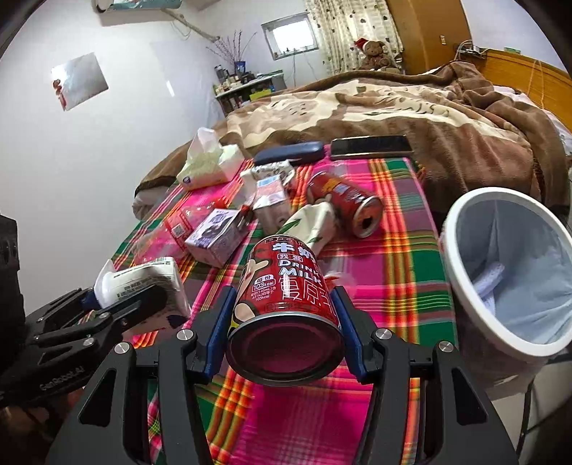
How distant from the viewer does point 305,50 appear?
1869 mm

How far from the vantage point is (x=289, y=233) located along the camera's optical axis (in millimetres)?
227

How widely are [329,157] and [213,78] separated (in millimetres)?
2448

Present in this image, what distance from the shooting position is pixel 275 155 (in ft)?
1.33

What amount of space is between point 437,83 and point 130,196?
2131 mm

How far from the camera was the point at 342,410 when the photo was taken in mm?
115

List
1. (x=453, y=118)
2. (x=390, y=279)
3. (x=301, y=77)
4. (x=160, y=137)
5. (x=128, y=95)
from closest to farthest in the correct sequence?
(x=390, y=279) < (x=453, y=118) < (x=128, y=95) < (x=160, y=137) < (x=301, y=77)

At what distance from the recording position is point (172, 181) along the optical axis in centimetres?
67.3

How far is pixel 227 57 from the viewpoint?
6.462 feet

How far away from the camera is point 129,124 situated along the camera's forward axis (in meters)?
1.15

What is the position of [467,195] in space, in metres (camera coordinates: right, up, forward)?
(0.233, 0.048, 0.211)

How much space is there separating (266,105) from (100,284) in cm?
153.2

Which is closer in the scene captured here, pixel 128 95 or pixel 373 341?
pixel 373 341

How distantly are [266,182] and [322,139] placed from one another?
0.34 metres

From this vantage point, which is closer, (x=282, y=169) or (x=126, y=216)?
(x=282, y=169)

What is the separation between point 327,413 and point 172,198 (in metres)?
0.53

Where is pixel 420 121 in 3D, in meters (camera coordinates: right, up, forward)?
(0.377, 0.309, 0.481)

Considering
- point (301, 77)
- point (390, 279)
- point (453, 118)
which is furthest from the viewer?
point (301, 77)

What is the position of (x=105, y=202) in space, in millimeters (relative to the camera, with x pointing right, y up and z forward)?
(-1116, 195, 1039)

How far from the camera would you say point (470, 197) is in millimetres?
208

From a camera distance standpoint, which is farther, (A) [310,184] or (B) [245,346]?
(A) [310,184]

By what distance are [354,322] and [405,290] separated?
118 millimetres

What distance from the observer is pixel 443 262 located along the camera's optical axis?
0.571ft
